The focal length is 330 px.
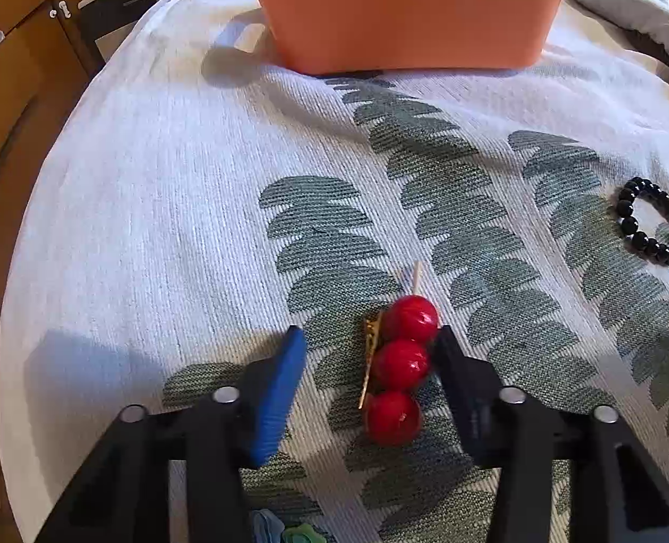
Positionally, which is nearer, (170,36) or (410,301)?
(410,301)

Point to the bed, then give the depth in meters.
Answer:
[150, 223], 0.141 meters

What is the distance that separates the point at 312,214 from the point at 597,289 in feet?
0.445

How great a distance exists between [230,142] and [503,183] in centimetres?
14.1

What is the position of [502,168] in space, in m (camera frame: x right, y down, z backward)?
(0.078, -0.048, -0.134)

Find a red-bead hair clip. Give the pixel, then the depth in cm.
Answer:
(400,375), 10.0 cm

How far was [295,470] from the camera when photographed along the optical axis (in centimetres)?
10.2

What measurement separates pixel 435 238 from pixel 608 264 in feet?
0.289

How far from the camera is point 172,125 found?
16.9 cm

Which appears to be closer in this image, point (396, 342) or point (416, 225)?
point (396, 342)

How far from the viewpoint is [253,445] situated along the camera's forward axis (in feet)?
0.225

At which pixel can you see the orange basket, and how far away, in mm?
(411,32), 146 mm

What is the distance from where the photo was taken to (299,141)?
0.530ft

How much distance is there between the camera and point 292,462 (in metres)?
0.103

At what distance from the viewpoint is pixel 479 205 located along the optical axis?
0.457ft

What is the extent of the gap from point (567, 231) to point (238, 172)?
16.2 cm

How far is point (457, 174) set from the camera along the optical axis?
143mm

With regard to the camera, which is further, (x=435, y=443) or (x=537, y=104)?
(x=537, y=104)

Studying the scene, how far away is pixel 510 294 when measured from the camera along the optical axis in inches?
4.84

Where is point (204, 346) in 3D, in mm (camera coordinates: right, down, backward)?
(-51, 30, -119)
